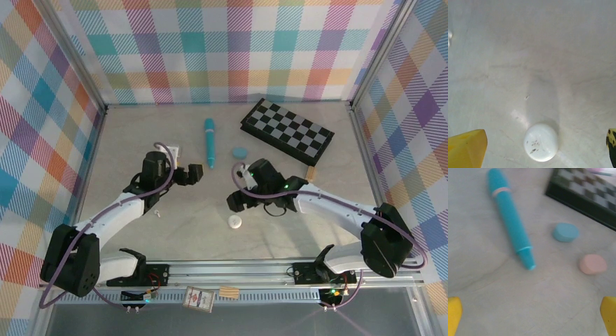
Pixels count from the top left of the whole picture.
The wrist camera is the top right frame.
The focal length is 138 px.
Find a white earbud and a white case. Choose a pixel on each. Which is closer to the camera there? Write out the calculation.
White earbud: pixel (448, 37), depth ~ 29.5 cm
White case: pixel (540, 142), depth ~ 17.8 cm
Depths: 17.8 < 29.5
Closer to the camera: white case
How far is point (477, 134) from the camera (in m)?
0.083
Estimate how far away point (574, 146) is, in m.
0.182
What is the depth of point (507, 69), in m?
0.233
